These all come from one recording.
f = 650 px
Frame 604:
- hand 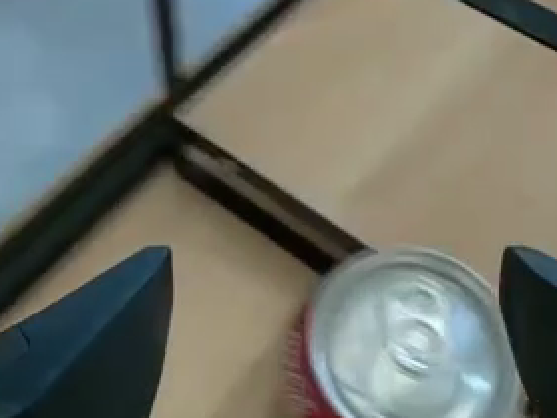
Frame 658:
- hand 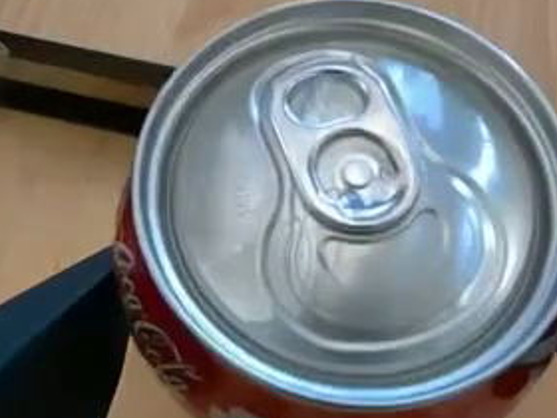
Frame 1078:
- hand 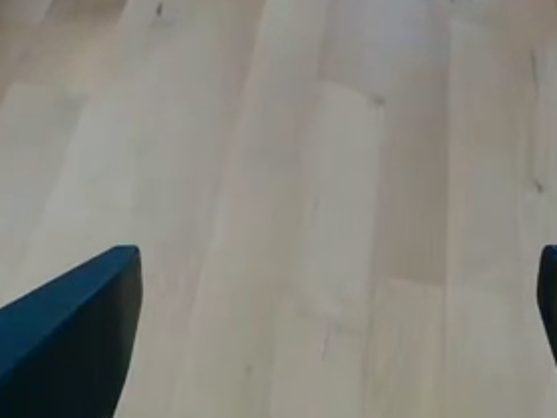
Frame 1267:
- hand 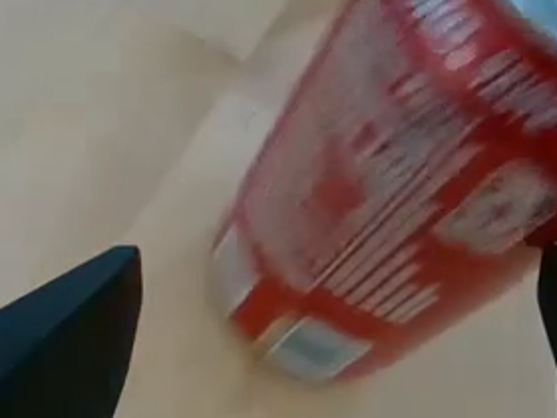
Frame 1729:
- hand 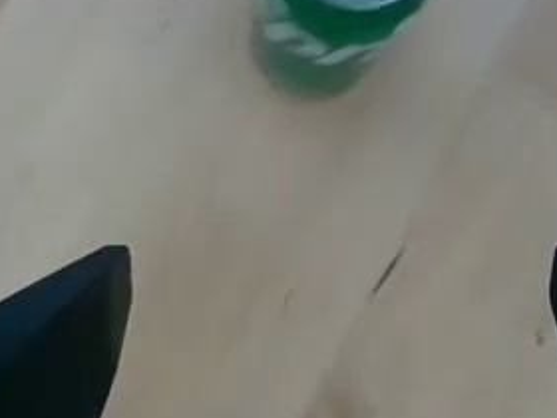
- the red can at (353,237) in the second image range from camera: 77mm.
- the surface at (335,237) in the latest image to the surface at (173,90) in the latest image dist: 111mm.
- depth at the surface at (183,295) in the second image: 76mm.
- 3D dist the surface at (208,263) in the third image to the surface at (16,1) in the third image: 224mm.
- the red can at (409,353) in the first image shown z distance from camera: 161mm.
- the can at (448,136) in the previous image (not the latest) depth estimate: 97mm.
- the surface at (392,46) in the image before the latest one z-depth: 99mm.
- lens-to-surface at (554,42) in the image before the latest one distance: 84mm.
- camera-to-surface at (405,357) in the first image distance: 161mm.
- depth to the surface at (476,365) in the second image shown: 75mm.
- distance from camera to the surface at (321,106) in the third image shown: 424mm.
